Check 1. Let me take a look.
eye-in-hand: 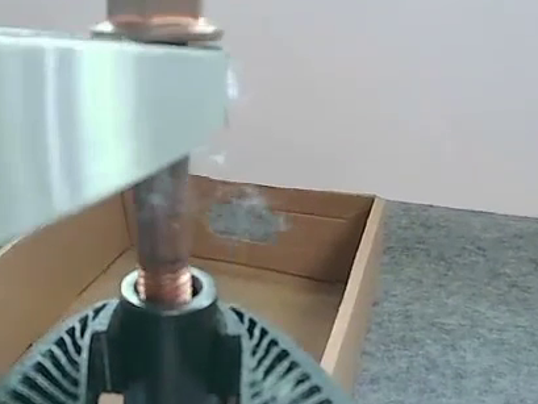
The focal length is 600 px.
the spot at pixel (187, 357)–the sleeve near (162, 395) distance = 0.009 m
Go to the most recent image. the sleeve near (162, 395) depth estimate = 0.108 m
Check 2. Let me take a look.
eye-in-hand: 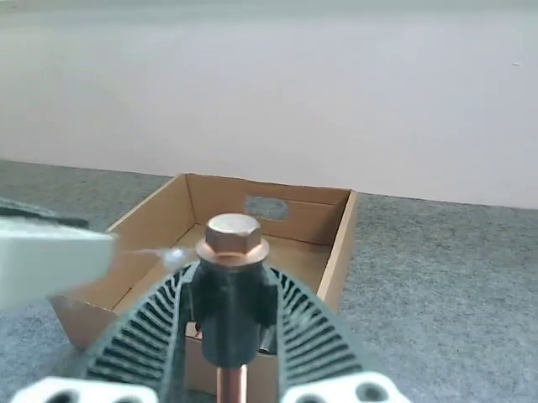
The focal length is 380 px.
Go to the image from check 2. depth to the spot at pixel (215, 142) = 0.488 m
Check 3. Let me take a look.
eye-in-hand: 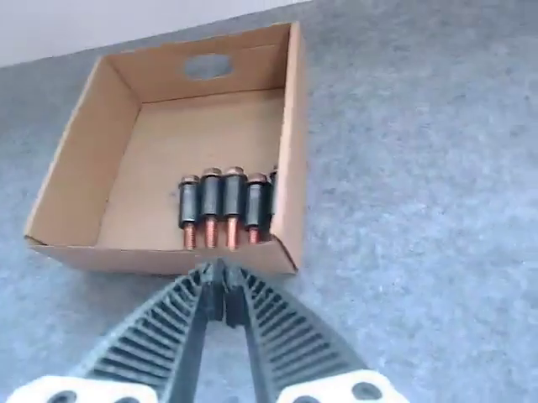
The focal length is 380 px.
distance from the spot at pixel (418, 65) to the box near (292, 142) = 0.148 m
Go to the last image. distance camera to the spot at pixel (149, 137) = 0.372 m
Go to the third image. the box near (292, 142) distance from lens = 0.249 m
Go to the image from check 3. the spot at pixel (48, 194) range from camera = 0.275 m
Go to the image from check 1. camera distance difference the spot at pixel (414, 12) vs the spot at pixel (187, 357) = 0.288 m
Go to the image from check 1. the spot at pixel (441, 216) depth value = 0.452 m
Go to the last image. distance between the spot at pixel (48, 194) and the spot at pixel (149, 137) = 0.120 m
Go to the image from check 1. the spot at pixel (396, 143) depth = 0.440 m
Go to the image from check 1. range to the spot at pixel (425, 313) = 0.359 m
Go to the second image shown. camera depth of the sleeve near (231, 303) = 0.110 m
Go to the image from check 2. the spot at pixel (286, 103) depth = 0.433 m
